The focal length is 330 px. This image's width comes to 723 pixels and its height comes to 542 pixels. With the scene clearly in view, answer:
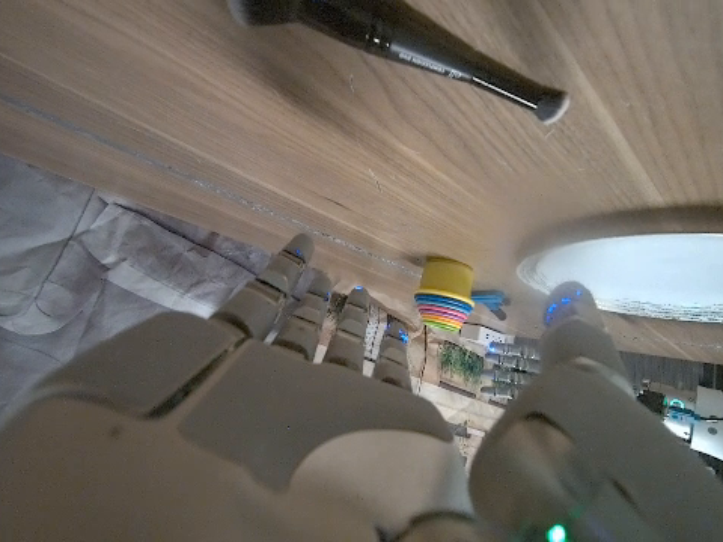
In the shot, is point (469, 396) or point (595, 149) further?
point (469, 396)

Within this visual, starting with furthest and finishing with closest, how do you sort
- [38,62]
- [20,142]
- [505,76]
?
[20,142]
[38,62]
[505,76]

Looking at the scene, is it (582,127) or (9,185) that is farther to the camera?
(9,185)

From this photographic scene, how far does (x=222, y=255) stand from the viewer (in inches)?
25.85

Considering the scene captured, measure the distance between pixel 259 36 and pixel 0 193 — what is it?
560mm

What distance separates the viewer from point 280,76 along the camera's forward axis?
19.2cm

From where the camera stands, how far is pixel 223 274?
0.657m

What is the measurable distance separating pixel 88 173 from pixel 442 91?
1.684 feet

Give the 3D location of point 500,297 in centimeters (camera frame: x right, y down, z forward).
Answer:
(23.2, 4.1, 54.8)

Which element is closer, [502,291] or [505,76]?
[505,76]

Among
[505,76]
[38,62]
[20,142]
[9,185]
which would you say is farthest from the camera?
[9,185]

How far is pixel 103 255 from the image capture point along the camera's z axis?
1.813 feet

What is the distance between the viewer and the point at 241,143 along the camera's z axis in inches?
11.02

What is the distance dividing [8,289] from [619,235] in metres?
0.740

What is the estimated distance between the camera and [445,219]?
1.062 ft

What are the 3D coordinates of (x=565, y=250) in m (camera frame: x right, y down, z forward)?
(0.193, -0.017, 0.311)

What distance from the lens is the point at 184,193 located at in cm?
44.6

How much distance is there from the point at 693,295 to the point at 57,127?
66.7cm

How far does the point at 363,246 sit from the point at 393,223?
0.402 feet

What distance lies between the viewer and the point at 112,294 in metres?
0.556

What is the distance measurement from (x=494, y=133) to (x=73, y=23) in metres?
0.243

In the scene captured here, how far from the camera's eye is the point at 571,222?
0.880 feet

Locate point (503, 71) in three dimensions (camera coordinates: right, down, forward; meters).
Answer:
(0.064, -0.083, 0.152)
